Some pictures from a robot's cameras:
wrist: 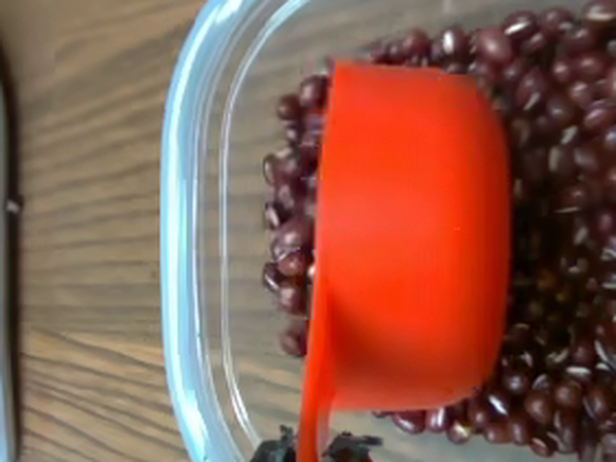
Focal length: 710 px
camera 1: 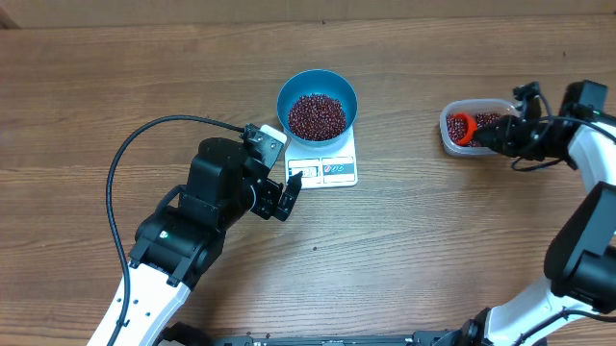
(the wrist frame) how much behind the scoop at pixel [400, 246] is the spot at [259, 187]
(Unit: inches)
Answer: 2.1 inches
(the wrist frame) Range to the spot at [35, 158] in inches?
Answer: 12.2 inches
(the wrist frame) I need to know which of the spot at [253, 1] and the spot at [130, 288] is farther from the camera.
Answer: The spot at [130, 288]
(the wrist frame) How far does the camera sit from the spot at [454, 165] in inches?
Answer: 4.1 inches
